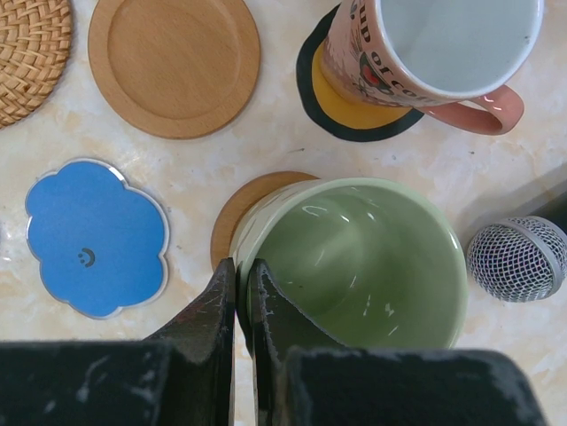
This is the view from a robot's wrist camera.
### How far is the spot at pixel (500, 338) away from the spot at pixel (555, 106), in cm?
Approximately 16.2 centimeters.

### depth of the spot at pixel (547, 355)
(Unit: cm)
Estimated at 29.0 centimeters.

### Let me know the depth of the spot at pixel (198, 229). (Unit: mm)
I'd estimate 218 millimeters.

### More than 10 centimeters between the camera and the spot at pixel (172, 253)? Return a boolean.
true

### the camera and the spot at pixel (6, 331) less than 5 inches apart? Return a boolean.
false

